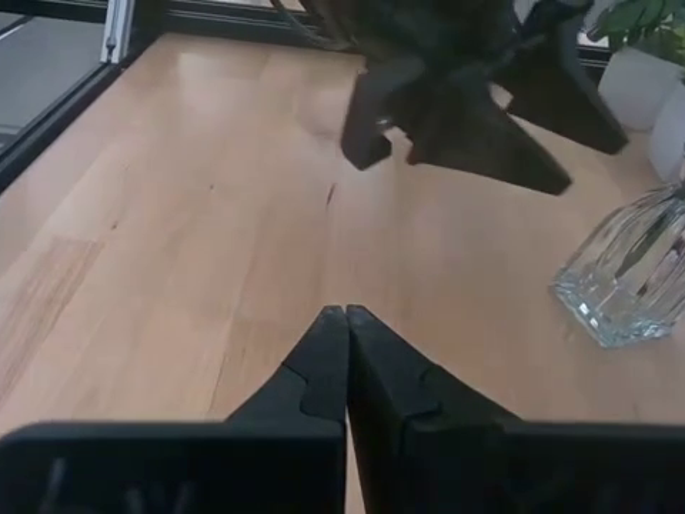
For this image, determine the depth of the point at <675, 280>. Round it. Answer in a sentence. The distance from the camera to the point at <675, 280> is 10 inches.
closest to cam between the point at <29, 44> and the point at <618, 349>? Answer in a sentence. Comparing how far the point at <29, 44> and the point at <618, 349> are from the camera, the nearer is the point at <618, 349>.
Work out whether the point at <684, 290> or the point at <383, 206> is the more distant one. Answer in a sentence. Of the point at <684, 290> and the point at <383, 206>, the one farther from the camera is the point at <383, 206>.
am i right that the point at <351, 331> is further from camera than the point at <224, 356> No
